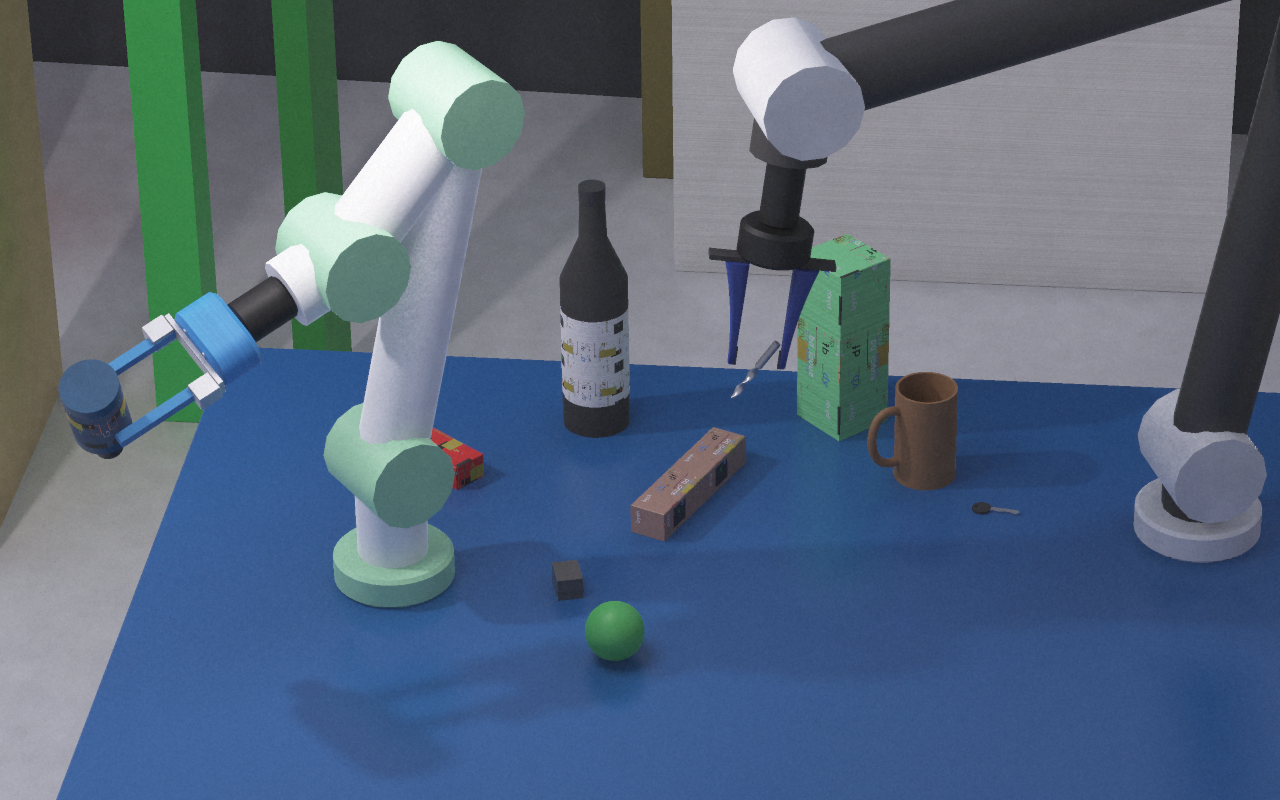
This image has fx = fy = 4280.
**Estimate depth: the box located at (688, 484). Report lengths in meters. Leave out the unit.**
4.66

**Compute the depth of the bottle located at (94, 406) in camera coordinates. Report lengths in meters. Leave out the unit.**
4.20

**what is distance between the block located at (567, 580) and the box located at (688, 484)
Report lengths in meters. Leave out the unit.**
0.21

